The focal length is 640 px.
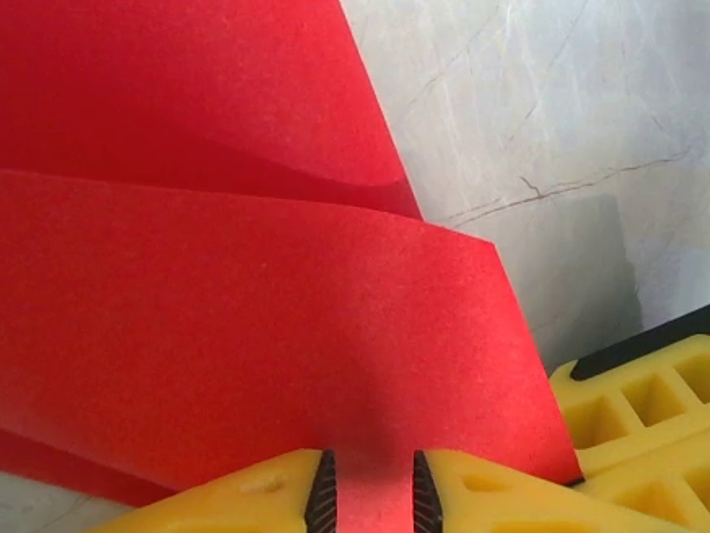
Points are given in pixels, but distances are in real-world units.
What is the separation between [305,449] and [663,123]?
0.113 meters

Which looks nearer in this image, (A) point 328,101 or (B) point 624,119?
(A) point 328,101

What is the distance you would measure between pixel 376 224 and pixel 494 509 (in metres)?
0.036

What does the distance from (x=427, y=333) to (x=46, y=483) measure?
0.051 meters

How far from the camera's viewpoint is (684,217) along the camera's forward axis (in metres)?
0.163

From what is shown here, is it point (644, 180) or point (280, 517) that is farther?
point (644, 180)

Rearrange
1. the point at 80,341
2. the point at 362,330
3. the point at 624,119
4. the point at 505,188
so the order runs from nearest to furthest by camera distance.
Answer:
the point at 80,341
the point at 362,330
the point at 505,188
the point at 624,119

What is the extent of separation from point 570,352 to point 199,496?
94mm

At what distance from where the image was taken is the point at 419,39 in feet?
0.310

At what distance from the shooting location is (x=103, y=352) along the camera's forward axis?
2.63 inches

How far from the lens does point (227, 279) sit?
7.3 centimetres

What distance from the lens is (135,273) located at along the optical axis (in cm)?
6.7

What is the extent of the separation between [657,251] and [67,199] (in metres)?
0.141

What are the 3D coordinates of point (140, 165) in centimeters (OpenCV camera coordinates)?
(-2.2, -1.1, 6.7)

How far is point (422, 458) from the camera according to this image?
0.282 ft

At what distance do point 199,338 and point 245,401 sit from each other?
0.037 ft

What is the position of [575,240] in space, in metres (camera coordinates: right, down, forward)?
(0.046, -0.006, 0.133)

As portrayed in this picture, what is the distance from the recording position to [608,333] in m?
0.150

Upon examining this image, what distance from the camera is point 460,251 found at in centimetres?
9.0

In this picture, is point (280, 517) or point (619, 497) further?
point (619, 497)

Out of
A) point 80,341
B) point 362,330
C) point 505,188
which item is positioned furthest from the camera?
point 505,188

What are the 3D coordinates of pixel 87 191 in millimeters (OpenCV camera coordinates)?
(-26, -7, 62)

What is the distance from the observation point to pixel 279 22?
0.072 m
